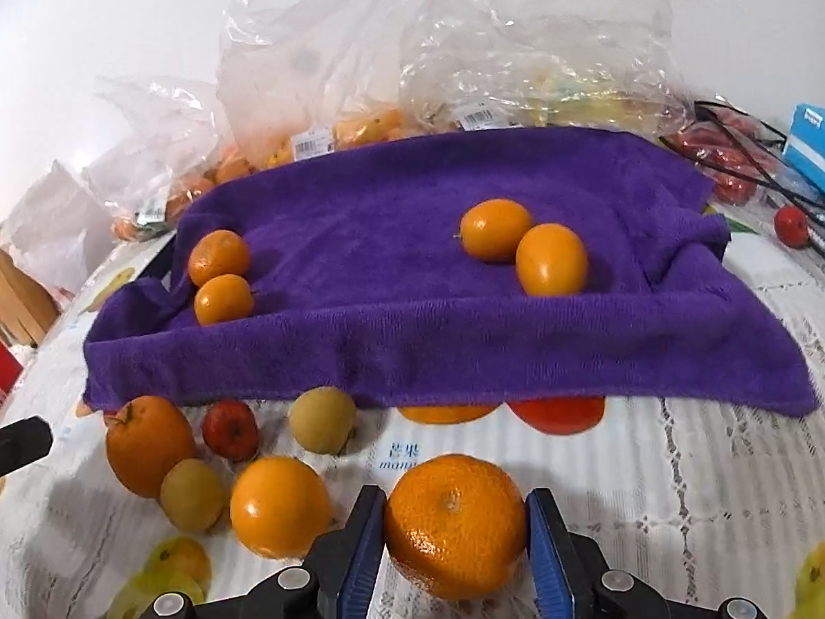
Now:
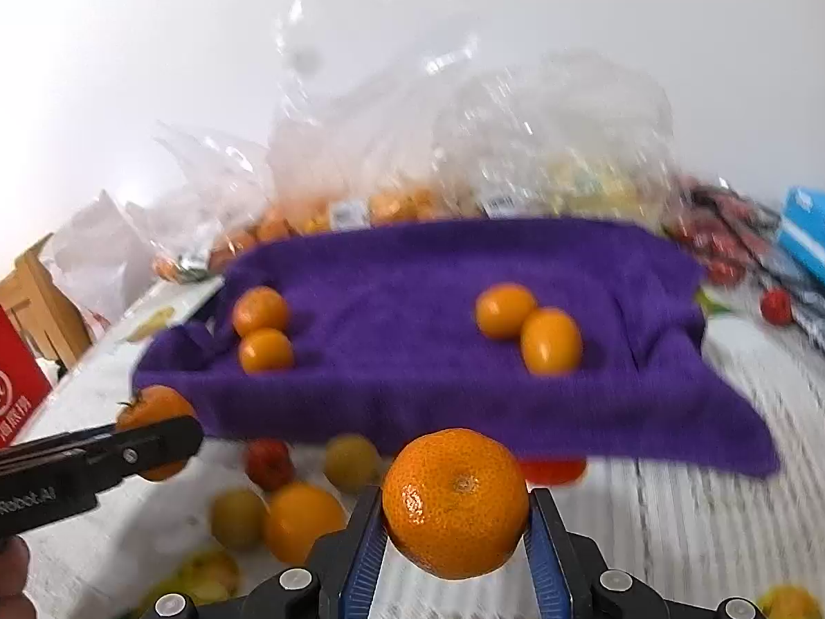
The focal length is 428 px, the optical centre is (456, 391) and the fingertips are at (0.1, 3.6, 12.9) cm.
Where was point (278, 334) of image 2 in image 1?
[236, 279]
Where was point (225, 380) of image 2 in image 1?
[179, 337]
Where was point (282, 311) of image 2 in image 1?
[241, 253]
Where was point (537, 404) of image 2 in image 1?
[541, 332]
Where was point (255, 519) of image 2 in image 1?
[218, 496]
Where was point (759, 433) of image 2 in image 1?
[796, 363]
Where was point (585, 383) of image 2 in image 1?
[598, 304]
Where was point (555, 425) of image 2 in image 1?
[564, 357]
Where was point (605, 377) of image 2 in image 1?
[619, 297]
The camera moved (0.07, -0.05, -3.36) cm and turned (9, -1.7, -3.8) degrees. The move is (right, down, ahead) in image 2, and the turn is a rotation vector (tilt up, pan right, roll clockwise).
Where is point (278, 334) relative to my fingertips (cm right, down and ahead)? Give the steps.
Same point in image 1: (236, 279)
Lens distortion: too large to triangulate
Estimated depth ≈ 24.5 cm
Right of the camera ≈ -10.9 cm
Down from the camera ≈ -3.5 cm
From the fingertips = (right, down, depth) - fingertips = (-10.9, -3.5, 24.5) - (0.1, 3.6, 12.9) = (-11.0, -7.1, 11.6) cm
Is that point where the fingertips would close? no
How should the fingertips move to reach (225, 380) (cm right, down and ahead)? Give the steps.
Same point in image 1: (179, 337)
Lens distortion: too large to triangulate
Estimated depth ≈ 20.4 cm
Right of the camera ≈ -12.3 cm
Down from the camera ≈ -0.6 cm
From the fingertips = (right, down, depth) - fingertips = (-12.3, -0.6, 20.4) - (0.1, 3.6, 12.9) = (-12.4, -4.2, 7.5) cm
Is that point where the fingertips would close? no
